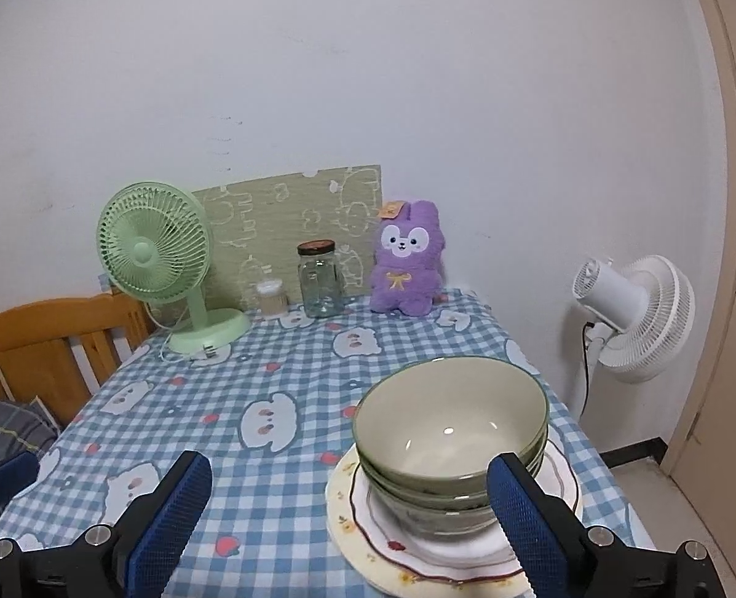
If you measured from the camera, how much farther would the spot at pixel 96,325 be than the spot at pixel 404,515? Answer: Approximately 555 mm.
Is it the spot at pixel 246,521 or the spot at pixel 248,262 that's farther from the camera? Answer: The spot at pixel 248,262.
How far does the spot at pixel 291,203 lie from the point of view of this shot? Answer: Approximately 748 mm.
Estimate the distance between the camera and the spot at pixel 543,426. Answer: Approximately 192 mm.
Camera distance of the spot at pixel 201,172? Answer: Approximately 706 mm.
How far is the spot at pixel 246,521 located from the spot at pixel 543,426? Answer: Approximately 267 mm.
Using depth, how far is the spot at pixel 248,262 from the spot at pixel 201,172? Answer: Approximately 222 mm.
